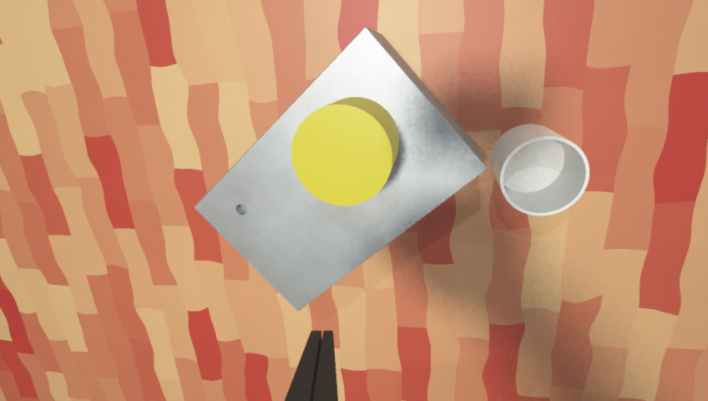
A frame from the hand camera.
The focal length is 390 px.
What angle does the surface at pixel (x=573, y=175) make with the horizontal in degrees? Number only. 90
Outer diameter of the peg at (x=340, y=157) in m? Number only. 0.050
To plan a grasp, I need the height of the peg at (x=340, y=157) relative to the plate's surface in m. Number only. 0.040
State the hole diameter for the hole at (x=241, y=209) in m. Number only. 0.008
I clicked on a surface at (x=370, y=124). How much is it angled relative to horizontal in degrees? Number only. 0
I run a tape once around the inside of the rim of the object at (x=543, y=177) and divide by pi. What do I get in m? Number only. 0.046
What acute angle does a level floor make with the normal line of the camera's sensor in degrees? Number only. 67
